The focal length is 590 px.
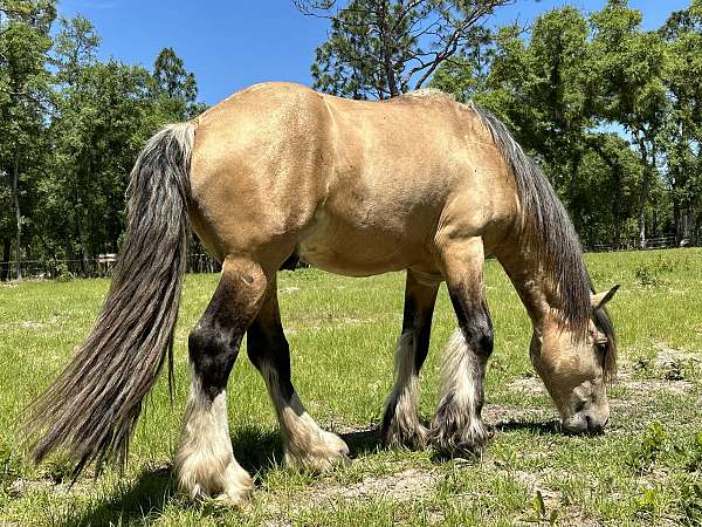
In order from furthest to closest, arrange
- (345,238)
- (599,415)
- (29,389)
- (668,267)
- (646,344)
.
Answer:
(668,267) > (646,344) > (29,389) > (599,415) > (345,238)

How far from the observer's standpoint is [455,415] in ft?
13.1

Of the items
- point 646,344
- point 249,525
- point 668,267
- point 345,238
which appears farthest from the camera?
point 668,267

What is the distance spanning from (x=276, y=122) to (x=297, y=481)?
2246mm

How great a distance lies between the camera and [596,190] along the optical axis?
157 ft

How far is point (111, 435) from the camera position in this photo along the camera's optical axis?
3020 millimetres

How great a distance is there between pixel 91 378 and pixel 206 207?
1100mm

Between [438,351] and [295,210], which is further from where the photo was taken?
[438,351]

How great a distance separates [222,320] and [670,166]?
4410 centimetres

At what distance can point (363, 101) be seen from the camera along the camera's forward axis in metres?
4.28

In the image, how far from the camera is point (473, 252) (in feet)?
13.6

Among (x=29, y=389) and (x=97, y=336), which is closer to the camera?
(x=97, y=336)

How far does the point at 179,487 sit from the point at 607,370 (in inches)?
137

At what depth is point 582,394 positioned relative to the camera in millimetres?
4754

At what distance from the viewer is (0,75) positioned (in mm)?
33094

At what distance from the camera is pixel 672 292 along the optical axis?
44.6 feet

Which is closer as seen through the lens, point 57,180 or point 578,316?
point 578,316

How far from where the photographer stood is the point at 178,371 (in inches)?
290

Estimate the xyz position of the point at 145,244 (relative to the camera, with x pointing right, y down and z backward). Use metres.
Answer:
(-1.16, -0.11, -3.33)

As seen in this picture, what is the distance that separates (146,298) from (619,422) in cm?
404

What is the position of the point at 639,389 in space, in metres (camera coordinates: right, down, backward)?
(3.02, 1.32, -6.20)

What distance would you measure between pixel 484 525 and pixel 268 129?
8.03ft

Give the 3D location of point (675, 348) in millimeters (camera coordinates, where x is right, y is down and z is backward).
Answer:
(4385, 1146, -7984)
